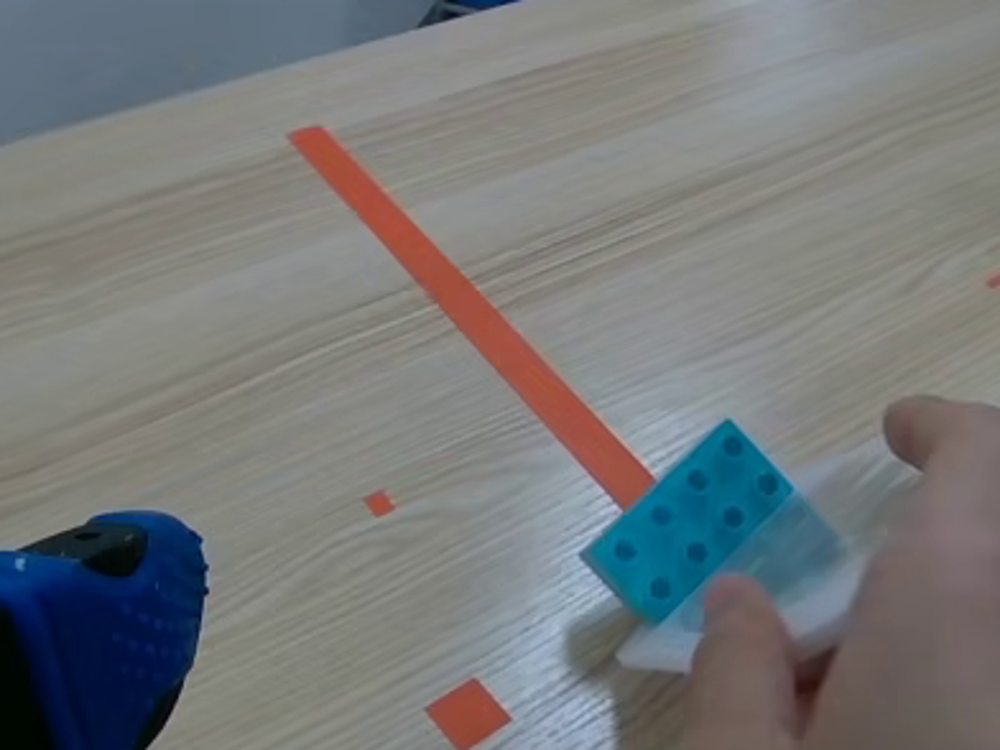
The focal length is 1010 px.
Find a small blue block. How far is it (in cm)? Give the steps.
Position in the image: (715, 496)
Edge pixels: (655, 487), (723, 560)
Span in the image = sqrt((723 - 655)^2 + (560 - 487)^2) = 100 px
Actual span ≈ 3.1 cm
Depth = focal length * actual span / span in the image = 1010 * 3.1 / 100 = 31.3 cm
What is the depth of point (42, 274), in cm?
43.5
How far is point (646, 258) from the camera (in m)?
0.461
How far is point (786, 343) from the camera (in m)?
0.431
